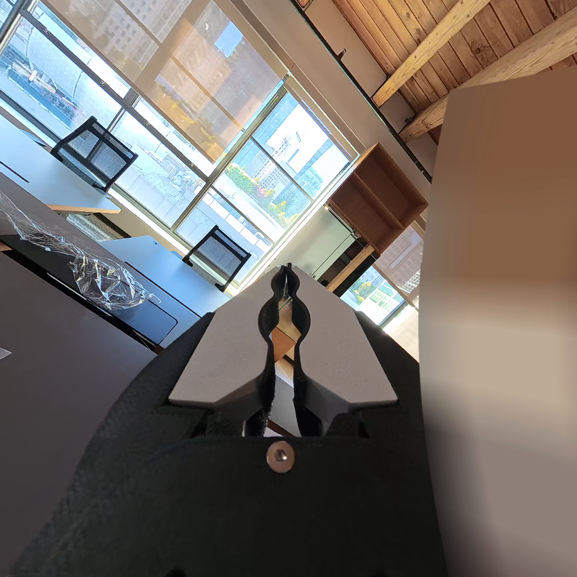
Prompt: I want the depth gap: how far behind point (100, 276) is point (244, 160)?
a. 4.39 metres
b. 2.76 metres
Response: b

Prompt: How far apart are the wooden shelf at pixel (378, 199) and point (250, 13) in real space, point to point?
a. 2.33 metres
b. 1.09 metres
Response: a

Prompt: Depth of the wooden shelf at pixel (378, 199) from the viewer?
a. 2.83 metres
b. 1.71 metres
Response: a

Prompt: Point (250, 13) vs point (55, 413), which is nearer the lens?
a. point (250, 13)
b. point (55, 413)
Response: b

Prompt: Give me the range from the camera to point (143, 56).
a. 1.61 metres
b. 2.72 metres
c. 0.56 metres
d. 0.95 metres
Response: b

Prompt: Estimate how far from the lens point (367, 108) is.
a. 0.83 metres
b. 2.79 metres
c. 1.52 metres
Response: b

